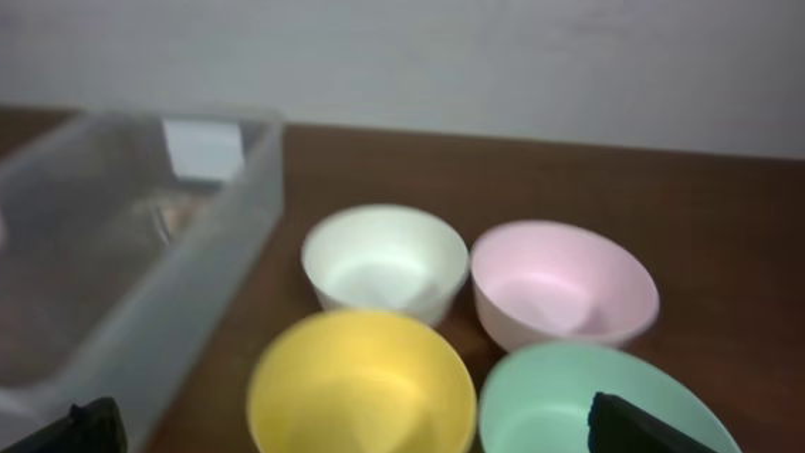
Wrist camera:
Operator: If I rotate the picture 270 degrees clockwise, is the gripper above or below the cup?
Robot: below
Operator: If I add a logo on one half, which half makes it overlap the cup, right or left?
Robot: right
